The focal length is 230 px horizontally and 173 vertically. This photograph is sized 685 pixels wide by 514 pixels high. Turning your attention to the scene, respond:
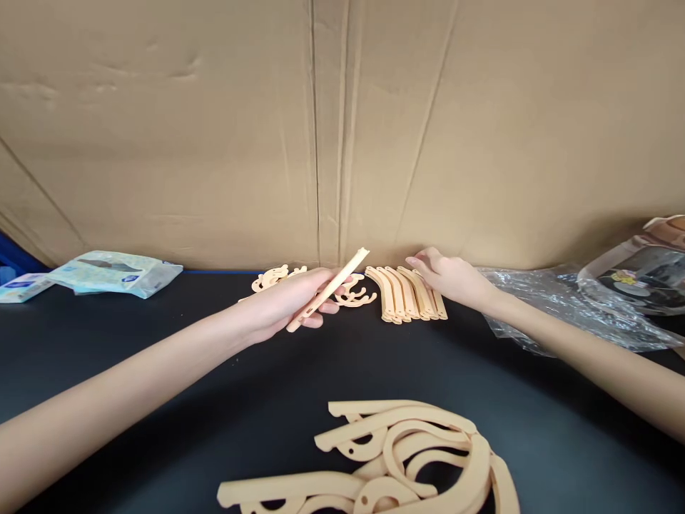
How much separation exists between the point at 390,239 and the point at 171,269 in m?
0.36

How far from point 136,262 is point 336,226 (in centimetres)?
32.3

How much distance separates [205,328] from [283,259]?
25.7cm

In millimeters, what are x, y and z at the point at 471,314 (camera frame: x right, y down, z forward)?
(184, 110, 333)

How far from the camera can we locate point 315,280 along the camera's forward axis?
204 mm

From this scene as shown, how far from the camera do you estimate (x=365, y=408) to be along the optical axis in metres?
0.21

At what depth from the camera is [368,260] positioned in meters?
0.40

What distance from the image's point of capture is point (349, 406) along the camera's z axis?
20.9 centimetres

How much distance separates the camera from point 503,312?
26.2 centimetres

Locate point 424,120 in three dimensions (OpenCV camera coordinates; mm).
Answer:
(87, -193, 245)

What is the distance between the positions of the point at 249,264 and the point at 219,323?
263mm

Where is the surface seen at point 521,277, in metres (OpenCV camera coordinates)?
(0.312, 0.048, 0.408)

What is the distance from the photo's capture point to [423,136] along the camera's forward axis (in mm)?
257

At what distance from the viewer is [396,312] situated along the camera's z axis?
310 millimetres

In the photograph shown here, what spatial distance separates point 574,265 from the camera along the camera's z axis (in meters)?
0.40

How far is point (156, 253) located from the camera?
1.236ft
